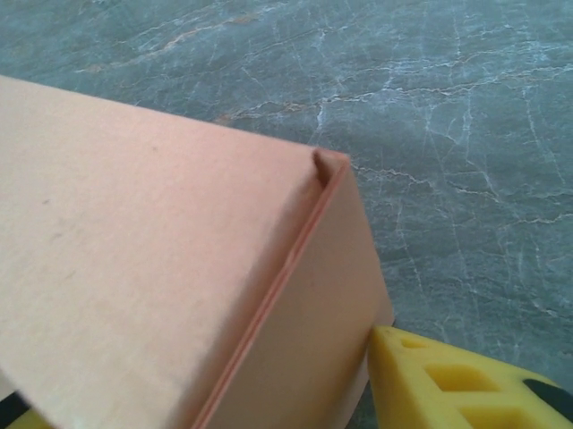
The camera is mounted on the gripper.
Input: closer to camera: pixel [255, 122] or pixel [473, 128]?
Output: Pixel [473, 128]
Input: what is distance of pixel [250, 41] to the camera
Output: 0.238 m
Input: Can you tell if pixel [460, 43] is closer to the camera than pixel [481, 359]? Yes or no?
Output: No
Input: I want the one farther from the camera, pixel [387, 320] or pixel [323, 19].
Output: Pixel [323, 19]
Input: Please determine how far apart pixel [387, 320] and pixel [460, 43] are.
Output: 0.149 m
